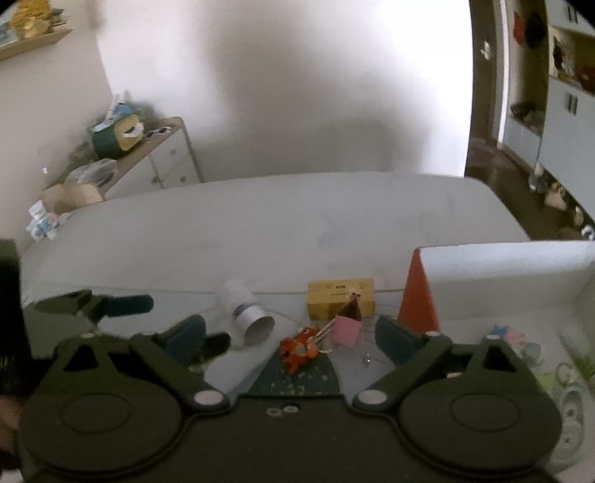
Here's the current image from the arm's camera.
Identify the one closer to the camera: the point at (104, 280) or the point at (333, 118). point at (104, 280)
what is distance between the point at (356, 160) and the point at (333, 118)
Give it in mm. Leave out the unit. 207
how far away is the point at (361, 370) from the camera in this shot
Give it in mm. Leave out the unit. 234
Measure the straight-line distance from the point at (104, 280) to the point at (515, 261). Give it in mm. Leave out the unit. 536
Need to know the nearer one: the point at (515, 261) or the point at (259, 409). point at (259, 409)
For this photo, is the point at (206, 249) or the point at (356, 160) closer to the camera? point at (206, 249)
